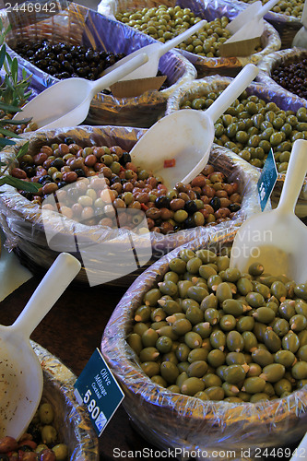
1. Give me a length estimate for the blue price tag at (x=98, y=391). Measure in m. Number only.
0.10
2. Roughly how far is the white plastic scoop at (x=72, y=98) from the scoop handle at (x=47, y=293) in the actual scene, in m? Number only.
0.55
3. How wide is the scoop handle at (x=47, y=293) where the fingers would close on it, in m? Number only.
0.03
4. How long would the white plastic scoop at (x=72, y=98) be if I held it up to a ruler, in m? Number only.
0.27
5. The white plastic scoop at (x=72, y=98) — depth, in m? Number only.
1.29
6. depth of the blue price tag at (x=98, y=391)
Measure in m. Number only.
0.81
